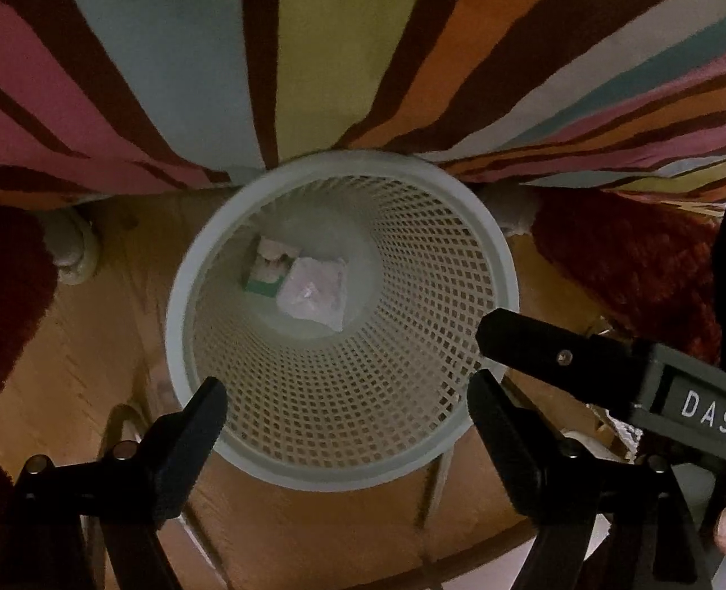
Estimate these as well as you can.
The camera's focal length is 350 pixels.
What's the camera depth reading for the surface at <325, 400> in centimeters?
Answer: 33.2
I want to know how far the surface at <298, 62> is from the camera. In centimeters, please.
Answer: 6.9
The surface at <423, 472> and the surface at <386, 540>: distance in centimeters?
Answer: 22.0
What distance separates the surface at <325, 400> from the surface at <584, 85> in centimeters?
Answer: 32.5
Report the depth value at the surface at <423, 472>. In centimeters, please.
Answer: 59.6
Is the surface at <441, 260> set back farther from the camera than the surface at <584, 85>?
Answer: yep
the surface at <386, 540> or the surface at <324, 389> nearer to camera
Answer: surface at <324, 389>
